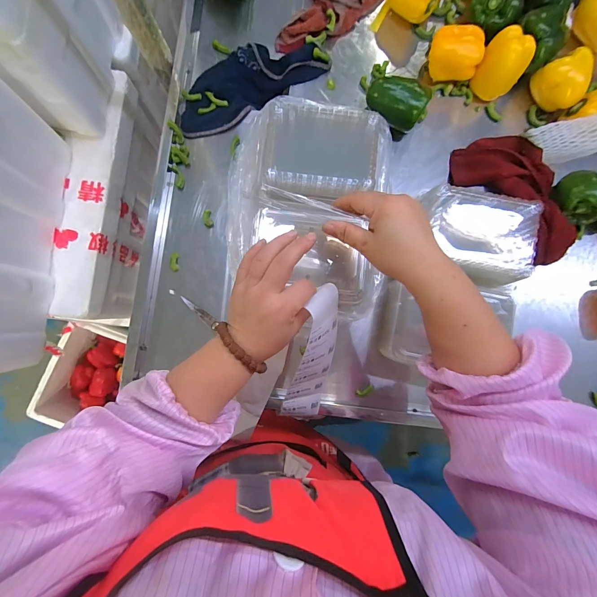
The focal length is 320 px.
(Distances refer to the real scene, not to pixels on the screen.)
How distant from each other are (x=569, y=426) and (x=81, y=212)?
80.1 centimetres

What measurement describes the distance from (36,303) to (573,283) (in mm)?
952

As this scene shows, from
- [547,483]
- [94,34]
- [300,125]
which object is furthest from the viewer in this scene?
[94,34]

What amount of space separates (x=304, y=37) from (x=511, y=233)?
47.9 cm

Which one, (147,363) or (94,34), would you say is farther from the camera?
(94,34)

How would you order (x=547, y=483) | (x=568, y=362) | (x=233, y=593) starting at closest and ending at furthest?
1. (x=233, y=593)
2. (x=547, y=483)
3. (x=568, y=362)

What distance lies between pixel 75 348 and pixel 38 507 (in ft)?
3.29

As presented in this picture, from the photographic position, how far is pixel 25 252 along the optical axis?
537 mm

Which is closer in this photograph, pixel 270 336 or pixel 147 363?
pixel 270 336

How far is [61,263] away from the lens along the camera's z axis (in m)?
0.62

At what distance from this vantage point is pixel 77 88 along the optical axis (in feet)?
1.79

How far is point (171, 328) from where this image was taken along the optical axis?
1.688ft

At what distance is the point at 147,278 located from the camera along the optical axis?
50.4 cm

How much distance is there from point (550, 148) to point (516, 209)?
0.623ft

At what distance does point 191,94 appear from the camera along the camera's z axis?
1.736 ft

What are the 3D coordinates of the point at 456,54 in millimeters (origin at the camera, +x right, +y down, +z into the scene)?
(256, -394, 514)

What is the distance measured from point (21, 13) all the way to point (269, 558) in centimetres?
66.8

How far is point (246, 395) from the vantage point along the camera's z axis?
0.47 metres

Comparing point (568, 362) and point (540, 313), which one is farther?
point (540, 313)

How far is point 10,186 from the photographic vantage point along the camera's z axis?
0.48 metres

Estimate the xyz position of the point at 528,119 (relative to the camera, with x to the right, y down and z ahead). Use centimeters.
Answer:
(41.1, -32.0, 56.8)

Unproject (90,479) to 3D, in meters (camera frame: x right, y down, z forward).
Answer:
(-0.152, 0.133, 0.233)

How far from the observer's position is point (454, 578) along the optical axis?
202 millimetres
